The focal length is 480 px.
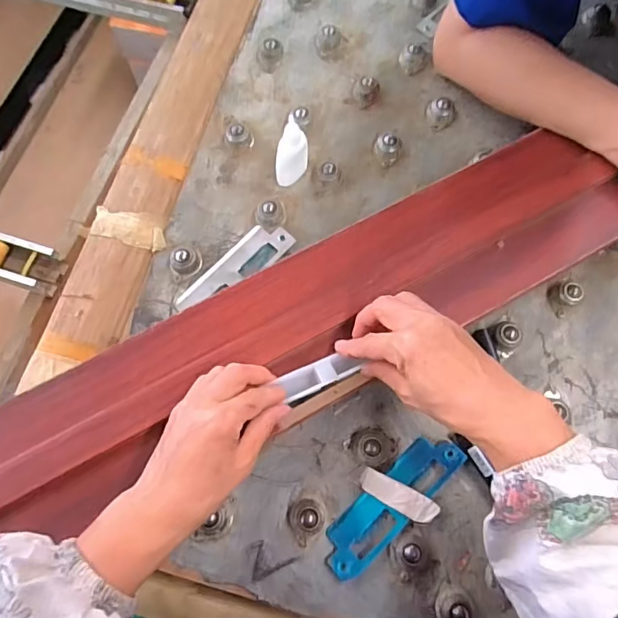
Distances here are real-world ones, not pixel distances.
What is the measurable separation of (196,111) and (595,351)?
1.576ft

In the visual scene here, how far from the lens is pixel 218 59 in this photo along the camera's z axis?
0.558 metres

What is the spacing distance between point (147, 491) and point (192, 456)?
38mm

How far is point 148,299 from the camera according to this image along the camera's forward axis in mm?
466

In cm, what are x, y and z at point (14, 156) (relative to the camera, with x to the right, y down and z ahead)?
(-75.5, -39.1, 123.4)

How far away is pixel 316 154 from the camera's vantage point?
514 mm

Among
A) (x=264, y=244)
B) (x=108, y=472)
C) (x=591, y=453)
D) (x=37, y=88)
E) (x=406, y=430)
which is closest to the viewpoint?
(x=591, y=453)

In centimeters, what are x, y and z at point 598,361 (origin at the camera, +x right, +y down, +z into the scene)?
(27.0, 4.9, 45.0)

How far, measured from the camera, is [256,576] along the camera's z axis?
391mm

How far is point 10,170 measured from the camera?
4.018ft

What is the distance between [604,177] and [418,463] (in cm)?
32.3

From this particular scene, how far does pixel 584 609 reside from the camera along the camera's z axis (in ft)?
0.843

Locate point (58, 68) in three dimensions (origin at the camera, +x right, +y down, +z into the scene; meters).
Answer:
(-0.706, -0.678, 1.357)

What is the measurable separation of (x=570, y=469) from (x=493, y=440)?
45mm

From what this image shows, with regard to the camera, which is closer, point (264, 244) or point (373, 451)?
point (373, 451)

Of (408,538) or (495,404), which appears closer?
(495,404)

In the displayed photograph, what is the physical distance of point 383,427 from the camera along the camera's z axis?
1.411 ft

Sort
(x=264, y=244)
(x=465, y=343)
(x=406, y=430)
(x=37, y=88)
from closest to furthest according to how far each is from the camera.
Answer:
(x=465, y=343)
(x=406, y=430)
(x=264, y=244)
(x=37, y=88)

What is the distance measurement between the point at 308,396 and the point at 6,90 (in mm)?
1441

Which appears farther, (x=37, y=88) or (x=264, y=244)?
(x=37, y=88)

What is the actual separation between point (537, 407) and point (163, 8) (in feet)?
1.985

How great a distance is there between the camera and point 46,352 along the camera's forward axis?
444mm

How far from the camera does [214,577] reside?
1.288 feet
